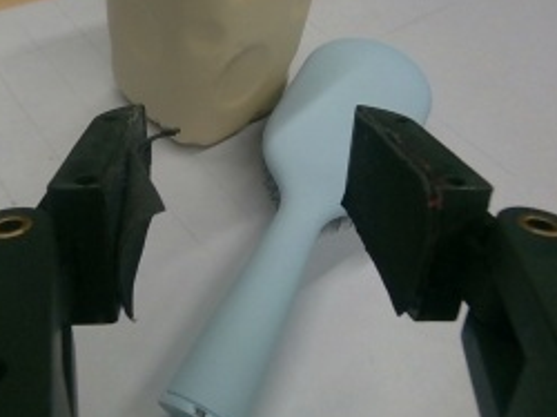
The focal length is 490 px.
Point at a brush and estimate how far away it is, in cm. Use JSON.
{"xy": [310, 210], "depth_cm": 21.1}
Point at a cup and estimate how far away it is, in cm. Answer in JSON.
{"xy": [215, 14], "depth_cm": 19.5}
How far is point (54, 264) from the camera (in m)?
0.071
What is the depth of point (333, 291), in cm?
22.2
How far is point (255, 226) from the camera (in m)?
0.239
